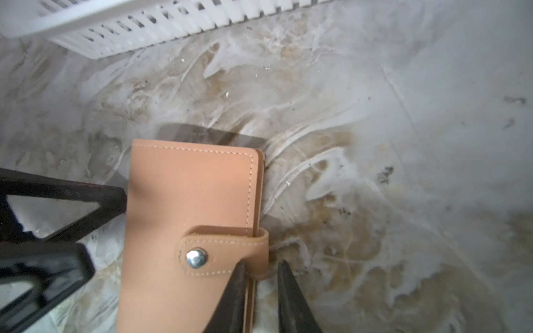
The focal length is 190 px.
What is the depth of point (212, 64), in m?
0.117
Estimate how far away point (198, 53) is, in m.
0.120
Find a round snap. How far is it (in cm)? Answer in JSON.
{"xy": [196, 257], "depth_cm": 9.3}
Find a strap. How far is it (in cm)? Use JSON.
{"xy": [222, 244], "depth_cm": 9.3}
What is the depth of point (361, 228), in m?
0.092
